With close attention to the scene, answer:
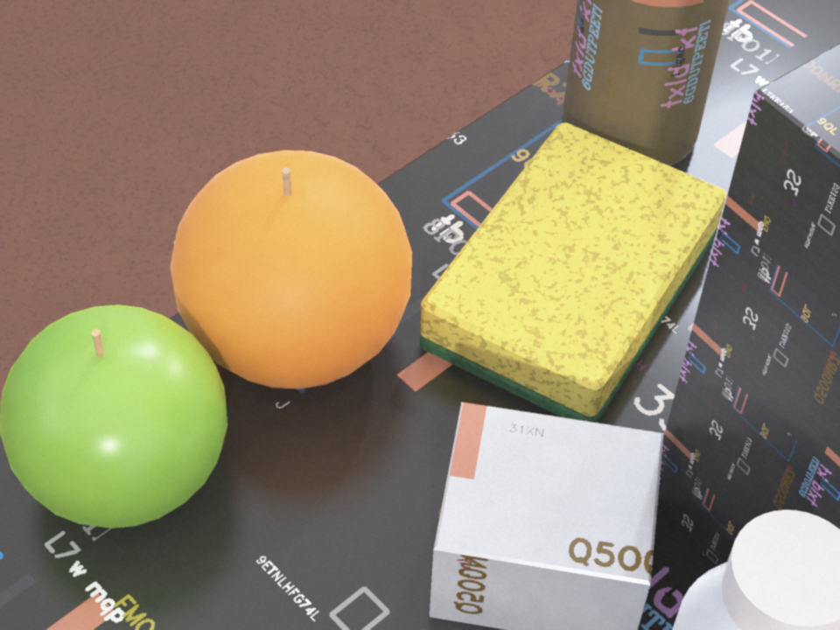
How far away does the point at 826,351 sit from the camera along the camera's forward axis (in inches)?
15.08

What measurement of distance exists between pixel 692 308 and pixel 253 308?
6.53 inches

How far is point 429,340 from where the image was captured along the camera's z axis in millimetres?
528

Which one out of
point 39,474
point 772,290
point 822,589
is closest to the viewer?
point 822,589

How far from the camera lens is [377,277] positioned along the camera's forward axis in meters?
0.481

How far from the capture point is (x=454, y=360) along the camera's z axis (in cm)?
52.7

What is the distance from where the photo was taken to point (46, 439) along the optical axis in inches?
17.49

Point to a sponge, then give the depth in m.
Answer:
(571, 273), 0.524 m

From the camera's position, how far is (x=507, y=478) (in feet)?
1.483

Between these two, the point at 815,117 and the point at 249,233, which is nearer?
the point at 815,117

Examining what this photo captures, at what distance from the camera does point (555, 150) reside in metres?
0.560

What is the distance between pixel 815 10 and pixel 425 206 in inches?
7.89

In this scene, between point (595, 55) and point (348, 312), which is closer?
point (348, 312)

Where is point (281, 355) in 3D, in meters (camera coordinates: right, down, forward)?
(-0.043, 0.013, 0.480)

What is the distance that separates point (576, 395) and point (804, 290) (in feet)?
0.446

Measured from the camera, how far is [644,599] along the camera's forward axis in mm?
439

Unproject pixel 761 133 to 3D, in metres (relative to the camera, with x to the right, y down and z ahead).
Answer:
(0.080, -0.043, 0.364)

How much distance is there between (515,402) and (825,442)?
140 millimetres
